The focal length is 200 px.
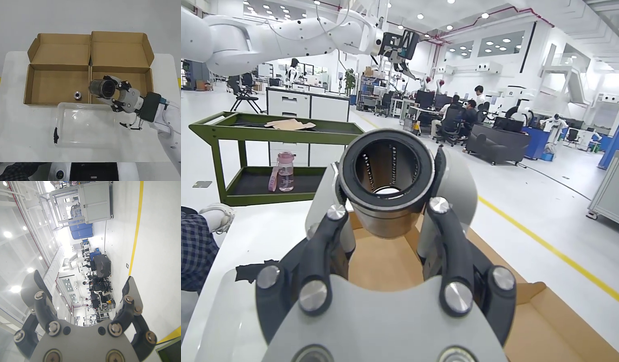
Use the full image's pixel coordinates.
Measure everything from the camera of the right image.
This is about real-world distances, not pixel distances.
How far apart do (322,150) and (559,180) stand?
454.0 cm

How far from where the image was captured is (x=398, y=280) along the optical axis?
459 millimetres

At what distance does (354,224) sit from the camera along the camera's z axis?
571 millimetres

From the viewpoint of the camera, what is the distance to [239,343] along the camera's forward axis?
0.306 m

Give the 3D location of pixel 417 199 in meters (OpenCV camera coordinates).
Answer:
(0.009, 0.009, 0.101)

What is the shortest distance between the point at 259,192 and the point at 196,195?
1.074 metres

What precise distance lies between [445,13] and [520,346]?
755.8cm

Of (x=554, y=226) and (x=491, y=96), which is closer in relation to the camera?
(x=554, y=226)

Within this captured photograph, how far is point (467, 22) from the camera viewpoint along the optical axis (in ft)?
20.482

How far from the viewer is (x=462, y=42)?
674.9 cm

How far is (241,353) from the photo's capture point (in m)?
0.294

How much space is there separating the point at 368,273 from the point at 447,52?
849.3 centimetres

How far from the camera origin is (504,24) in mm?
5904

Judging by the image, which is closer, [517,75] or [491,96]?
[491,96]

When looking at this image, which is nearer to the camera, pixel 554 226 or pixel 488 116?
pixel 554 226

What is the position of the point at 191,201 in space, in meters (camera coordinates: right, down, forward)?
(-1.623, 0.167, 1.401)

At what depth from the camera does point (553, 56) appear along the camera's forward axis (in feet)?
17.645
